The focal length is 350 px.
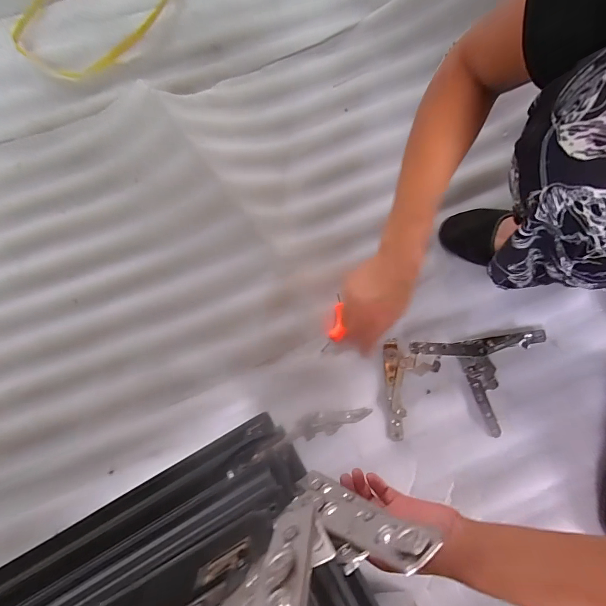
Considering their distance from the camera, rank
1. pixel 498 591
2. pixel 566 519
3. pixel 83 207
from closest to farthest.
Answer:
1. pixel 498 591
2. pixel 566 519
3. pixel 83 207

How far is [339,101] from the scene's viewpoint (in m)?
0.617

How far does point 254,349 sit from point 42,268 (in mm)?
367

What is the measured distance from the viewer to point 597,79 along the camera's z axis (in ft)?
0.543

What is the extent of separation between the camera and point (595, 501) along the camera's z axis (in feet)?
1.625

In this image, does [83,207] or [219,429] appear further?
[83,207]

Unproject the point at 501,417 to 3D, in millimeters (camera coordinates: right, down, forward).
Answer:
(297, 170, 525)

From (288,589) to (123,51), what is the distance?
31.06 inches

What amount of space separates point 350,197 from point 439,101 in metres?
0.231

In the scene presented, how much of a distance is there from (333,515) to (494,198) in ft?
1.898

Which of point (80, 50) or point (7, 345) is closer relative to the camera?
point (7, 345)

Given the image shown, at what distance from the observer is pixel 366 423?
1.728 ft

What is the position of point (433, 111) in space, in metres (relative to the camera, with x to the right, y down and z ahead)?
(0.143, -0.210, 0.370)

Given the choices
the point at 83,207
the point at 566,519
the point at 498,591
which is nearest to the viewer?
the point at 498,591

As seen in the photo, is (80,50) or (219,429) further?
(80,50)

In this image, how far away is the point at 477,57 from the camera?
0.322 meters

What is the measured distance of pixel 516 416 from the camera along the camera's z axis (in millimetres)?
526

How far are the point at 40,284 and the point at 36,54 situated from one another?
424mm

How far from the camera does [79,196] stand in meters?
0.580

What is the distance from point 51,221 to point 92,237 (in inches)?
3.10

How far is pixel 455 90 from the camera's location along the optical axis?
349mm

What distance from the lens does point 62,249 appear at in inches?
22.14

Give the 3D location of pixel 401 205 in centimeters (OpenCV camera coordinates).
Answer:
(11.8, -11.7, 41.0)
